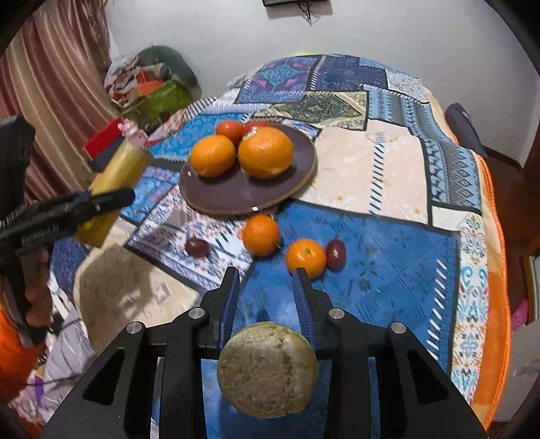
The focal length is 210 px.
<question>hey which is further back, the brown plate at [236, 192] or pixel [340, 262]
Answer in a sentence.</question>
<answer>Between pixel [340, 262] and the brown plate at [236, 192], the one that lies farther from the camera is the brown plate at [236, 192].</answer>
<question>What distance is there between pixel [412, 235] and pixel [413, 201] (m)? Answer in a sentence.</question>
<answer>The straight-line distance between pixel [412, 235] and pixel [413, 201] is 0.044m.</answer>
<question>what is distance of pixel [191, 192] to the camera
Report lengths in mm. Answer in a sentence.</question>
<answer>Pixel [191, 192] appears at a camera distance of 267mm.</answer>
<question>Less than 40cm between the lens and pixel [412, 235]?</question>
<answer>Yes</answer>
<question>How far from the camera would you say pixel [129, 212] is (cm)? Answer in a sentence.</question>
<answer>The estimated depth of pixel [129, 212] from the camera is 28.0cm.</answer>
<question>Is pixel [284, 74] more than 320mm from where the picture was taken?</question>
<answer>Yes</answer>
